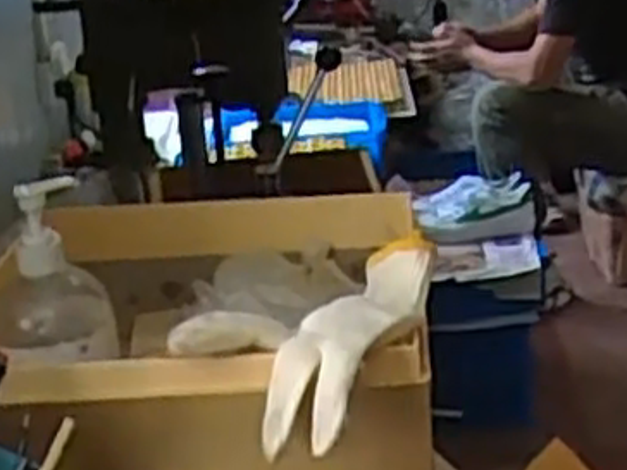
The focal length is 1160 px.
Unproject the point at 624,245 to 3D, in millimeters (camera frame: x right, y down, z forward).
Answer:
(759, 25, 2804)

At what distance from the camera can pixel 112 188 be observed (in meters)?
1.775

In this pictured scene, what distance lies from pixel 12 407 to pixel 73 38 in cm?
156.5

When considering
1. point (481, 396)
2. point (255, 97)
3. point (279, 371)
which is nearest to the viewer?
point (279, 371)

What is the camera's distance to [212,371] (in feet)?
2.294

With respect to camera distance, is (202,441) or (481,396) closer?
(202,441)

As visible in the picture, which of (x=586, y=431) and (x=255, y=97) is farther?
(x=586, y=431)

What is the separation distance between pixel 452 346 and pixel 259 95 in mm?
591

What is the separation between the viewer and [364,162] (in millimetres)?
1778

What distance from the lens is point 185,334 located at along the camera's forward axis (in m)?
0.679

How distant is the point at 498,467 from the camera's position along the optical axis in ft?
6.578

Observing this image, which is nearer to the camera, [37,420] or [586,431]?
[37,420]

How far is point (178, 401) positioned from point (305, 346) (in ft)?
0.284

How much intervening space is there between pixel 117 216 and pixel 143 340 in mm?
110

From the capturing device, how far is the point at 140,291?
39.05 inches

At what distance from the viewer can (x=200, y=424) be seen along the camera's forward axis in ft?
2.355

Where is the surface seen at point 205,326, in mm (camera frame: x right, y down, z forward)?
(-62, 52, 683)

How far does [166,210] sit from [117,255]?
64mm

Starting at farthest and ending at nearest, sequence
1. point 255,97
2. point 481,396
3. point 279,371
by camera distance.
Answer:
point 481,396
point 255,97
point 279,371

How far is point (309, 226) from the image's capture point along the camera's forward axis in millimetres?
952

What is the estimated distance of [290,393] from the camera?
67.5cm

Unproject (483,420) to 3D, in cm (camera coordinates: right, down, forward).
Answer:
(31.1, 33.7, 214.1)

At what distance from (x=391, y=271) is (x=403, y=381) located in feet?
0.262
